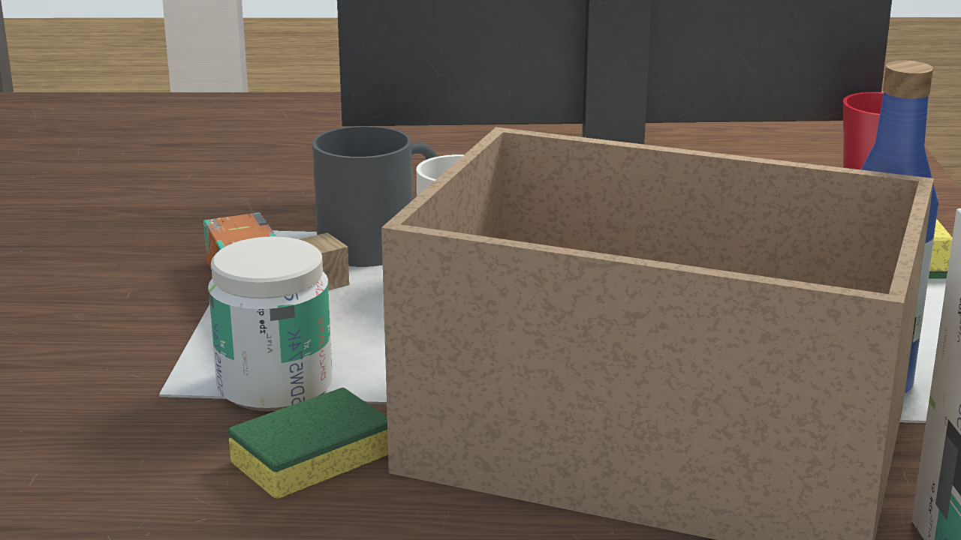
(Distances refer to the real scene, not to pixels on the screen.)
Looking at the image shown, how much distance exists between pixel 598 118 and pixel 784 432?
1.826 ft

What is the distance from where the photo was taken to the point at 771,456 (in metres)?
0.825

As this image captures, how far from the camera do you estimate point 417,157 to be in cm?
148.2

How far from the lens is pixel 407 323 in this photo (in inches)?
34.56

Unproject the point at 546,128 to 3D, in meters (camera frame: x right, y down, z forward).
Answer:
(0.071, -0.153, 1.566)

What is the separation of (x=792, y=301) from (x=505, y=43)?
0.594 meters

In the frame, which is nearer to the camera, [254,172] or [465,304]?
[465,304]

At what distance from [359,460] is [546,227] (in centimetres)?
22.3

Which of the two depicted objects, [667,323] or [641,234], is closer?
[667,323]

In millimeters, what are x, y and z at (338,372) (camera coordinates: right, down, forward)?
(-103, 74, 1052)

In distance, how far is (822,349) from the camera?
0.789 meters

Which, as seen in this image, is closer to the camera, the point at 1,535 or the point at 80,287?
the point at 1,535

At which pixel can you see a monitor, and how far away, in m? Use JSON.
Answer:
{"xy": [606, 61], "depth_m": 1.298}

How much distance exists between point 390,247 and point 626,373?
15.8 cm

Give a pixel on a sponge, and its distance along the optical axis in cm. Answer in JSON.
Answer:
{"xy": [308, 442], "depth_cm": 91.5}

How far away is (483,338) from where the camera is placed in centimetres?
86.3

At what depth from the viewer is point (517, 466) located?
0.890m

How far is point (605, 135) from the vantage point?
132.6cm

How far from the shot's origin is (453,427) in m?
0.896
